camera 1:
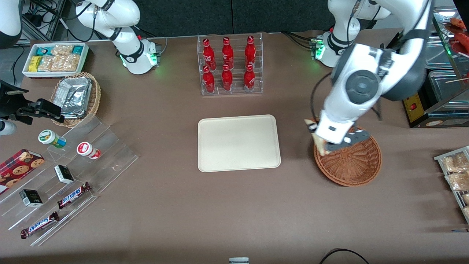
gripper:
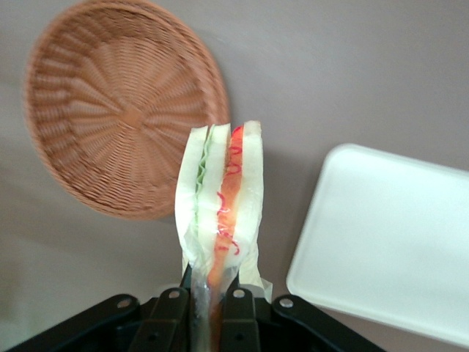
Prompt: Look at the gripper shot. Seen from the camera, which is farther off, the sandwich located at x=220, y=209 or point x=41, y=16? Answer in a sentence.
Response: Of the pair the sandwich located at x=220, y=209 and point x=41, y=16, the one farther out is point x=41, y=16.

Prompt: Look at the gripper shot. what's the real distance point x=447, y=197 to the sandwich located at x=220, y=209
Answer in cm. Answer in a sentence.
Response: The 3D distance between point x=447, y=197 and the sandwich located at x=220, y=209 comes to 41.3 centimetres.

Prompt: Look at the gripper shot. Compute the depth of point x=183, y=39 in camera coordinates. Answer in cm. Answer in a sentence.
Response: Relative to the camera, point x=183, y=39 sits at a depth of 33.7 centimetres.

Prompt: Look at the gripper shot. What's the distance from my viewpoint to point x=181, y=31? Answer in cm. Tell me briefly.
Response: Point x=181, y=31 has a depth from the camera of 33.9 centimetres.

